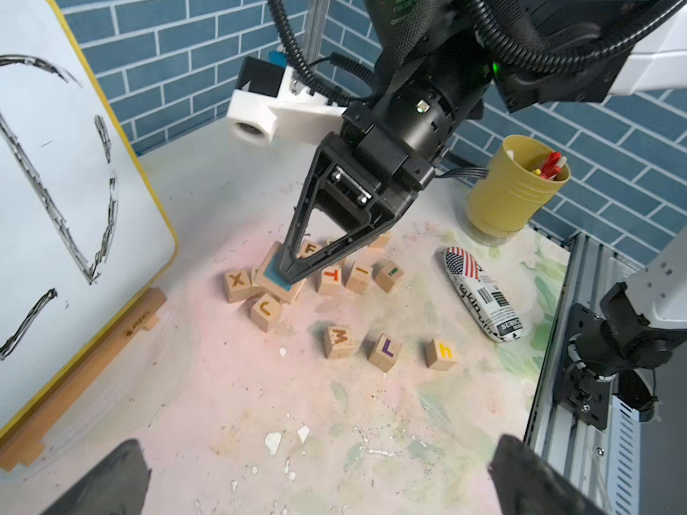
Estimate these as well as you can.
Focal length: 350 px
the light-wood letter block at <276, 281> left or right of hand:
Left.
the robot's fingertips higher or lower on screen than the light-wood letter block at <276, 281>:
Lower.
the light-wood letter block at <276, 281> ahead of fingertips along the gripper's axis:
13 centimetres.
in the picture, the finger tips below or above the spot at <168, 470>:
Above.
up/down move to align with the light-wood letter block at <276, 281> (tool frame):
4 centimetres down.
